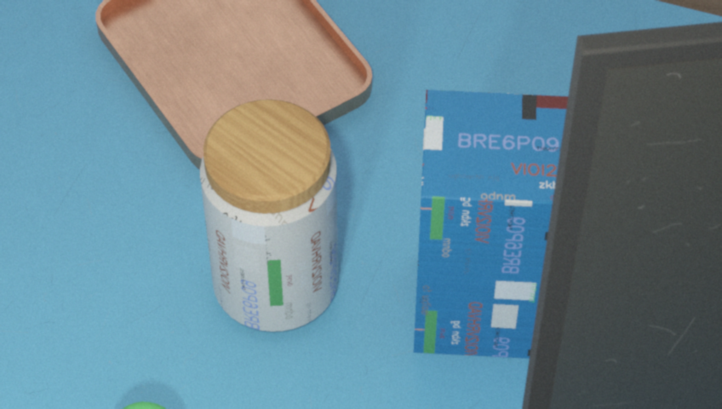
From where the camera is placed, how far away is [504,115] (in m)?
0.94

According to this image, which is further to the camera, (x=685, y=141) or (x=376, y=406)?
(x=376, y=406)

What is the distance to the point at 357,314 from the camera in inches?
41.31

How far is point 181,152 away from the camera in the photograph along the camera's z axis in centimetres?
111.5

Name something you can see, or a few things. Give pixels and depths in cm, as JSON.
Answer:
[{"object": "box", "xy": [484, 219], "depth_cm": 92.5}, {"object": "tray", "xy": [232, 60], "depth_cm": 115.3}]

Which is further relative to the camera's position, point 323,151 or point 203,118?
point 203,118

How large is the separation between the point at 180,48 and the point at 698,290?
538 mm

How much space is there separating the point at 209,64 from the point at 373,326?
214 millimetres

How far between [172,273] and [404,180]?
15.0 cm

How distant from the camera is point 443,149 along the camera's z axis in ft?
3.05

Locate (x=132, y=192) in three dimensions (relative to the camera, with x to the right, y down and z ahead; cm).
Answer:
(-13.5, -0.7, 109.8)

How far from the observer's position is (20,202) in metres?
1.09

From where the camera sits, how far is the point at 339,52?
1.16 metres

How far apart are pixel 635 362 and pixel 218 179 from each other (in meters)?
0.29

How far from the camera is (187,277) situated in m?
1.06

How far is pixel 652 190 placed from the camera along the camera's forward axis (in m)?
0.64

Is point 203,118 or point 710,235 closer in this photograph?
point 710,235

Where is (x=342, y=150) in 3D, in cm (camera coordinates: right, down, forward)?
(-1.1, -3.3, 111.6)
